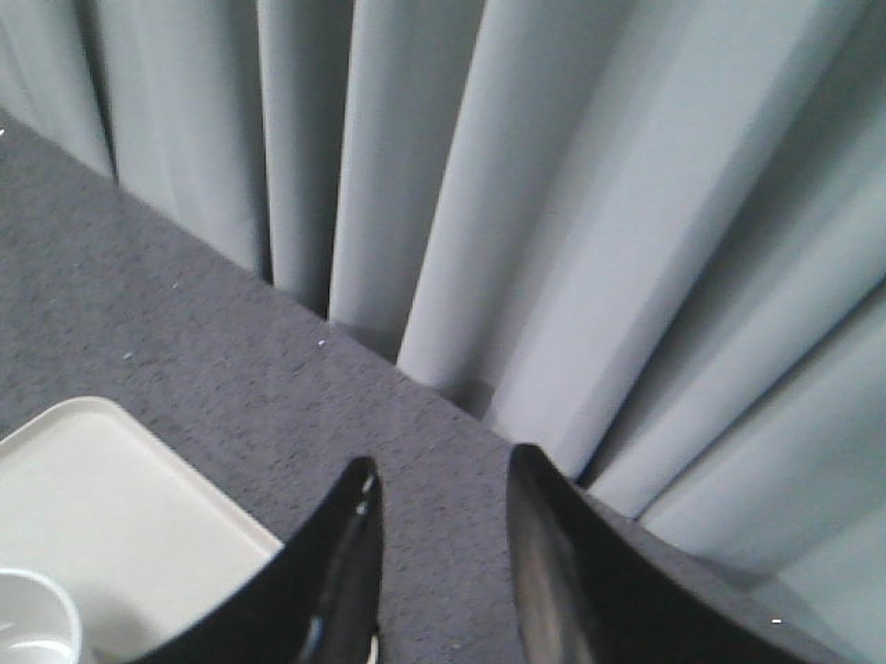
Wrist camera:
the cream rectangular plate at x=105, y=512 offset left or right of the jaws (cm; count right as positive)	-23.1
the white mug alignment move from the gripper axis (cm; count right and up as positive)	-24.3, -25.1
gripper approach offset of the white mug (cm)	22.0
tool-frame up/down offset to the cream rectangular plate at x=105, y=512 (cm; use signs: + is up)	-21.8
